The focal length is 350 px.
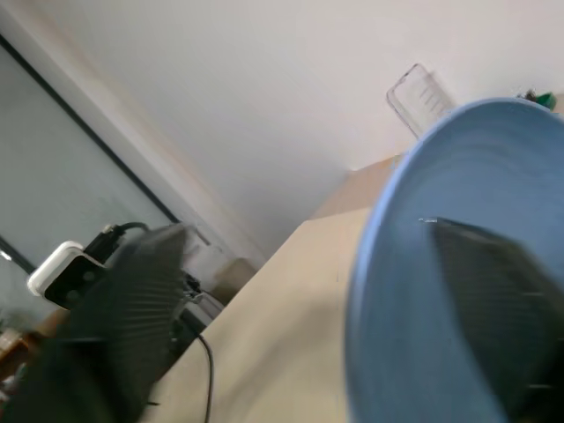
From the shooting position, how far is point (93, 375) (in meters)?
0.058

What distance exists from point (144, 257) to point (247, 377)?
0.466m

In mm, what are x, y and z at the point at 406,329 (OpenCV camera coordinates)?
(37, 34, 98)

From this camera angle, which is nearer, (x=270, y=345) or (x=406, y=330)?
(x=406, y=330)

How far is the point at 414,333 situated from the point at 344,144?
2.632 feet

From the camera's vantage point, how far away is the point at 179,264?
9.5cm

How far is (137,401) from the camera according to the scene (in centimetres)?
6.5

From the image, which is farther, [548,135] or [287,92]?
[287,92]

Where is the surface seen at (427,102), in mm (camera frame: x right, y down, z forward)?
(266, -190, 610)

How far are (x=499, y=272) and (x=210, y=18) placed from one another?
0.960m

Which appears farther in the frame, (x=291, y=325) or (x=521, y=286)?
(x=291, y=325)

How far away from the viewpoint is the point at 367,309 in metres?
0.091

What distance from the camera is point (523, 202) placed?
0.517ft

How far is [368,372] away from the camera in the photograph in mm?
93

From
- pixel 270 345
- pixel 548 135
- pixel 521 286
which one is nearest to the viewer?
pixel 521 286

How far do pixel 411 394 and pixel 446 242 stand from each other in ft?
0.148

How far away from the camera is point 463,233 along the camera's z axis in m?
0.086

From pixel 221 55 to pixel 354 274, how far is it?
95.9 centimetres

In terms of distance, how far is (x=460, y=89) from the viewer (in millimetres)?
594

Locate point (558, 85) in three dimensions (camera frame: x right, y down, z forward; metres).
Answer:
(0.405, -0.178, 0.495)

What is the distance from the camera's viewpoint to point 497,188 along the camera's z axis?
0.152 metres

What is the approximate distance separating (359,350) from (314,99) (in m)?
0.801

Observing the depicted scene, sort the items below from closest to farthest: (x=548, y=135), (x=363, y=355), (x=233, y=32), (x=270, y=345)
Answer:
1. (x=363, y=355)
2. (x=548, y=135)
3. (x=270, y=345)
4. (x=233, y=32)
